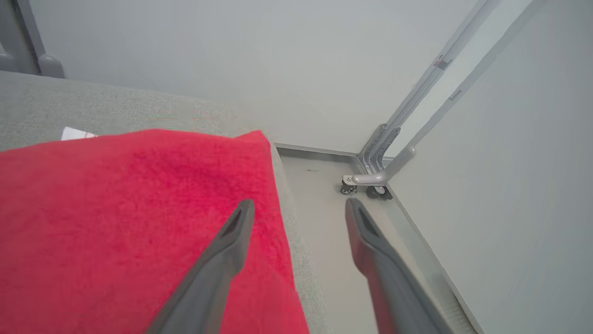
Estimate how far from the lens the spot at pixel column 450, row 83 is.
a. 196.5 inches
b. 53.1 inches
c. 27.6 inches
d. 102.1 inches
c. 27.6 inches

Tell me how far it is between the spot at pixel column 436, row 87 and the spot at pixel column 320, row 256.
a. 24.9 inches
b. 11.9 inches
a. 24.9 inches

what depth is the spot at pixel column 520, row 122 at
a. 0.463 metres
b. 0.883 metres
a. 0.463 metres

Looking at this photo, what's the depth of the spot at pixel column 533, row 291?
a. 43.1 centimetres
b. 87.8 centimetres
a. 43.1 centimetres

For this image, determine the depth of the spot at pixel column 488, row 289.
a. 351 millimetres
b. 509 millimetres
b. 509 millimetres

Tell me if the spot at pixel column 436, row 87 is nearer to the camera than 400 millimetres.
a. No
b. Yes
a. No

